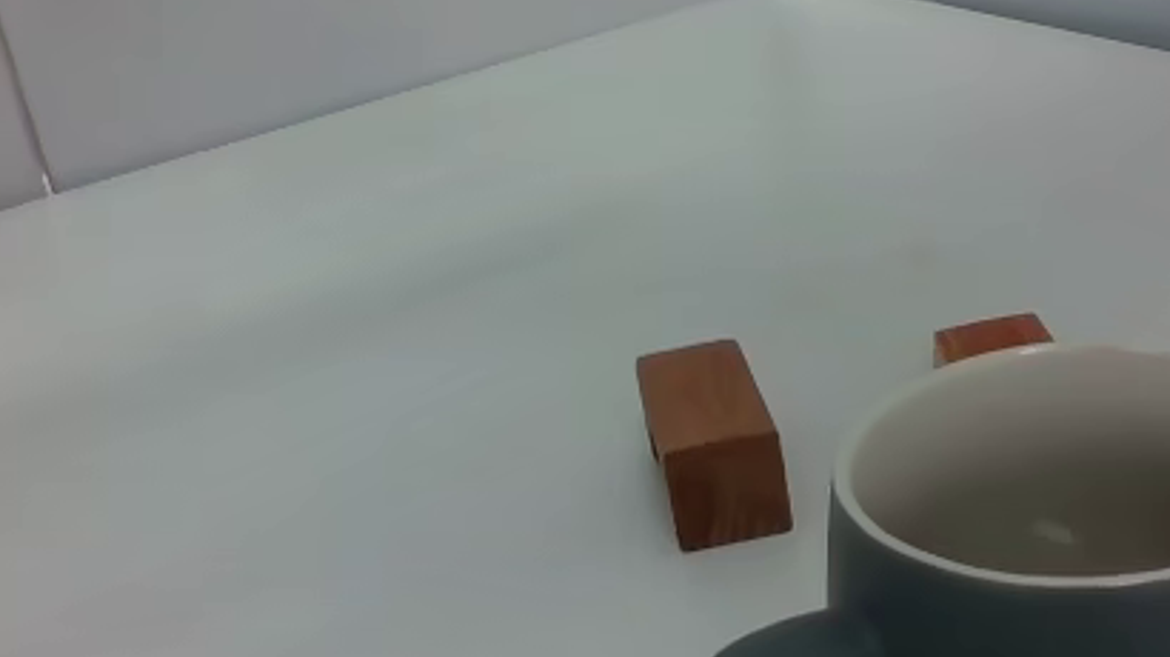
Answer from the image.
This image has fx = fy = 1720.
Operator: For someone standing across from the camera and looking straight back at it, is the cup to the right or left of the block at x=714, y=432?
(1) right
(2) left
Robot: (2) left
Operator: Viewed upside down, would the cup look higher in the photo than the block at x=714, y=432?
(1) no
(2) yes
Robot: (2) yes
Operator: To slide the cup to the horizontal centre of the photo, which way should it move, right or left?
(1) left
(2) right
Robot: (1) left
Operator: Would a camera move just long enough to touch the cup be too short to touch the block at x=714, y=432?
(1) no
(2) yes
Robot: (2) yes
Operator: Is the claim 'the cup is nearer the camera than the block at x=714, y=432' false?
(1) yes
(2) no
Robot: (2) no
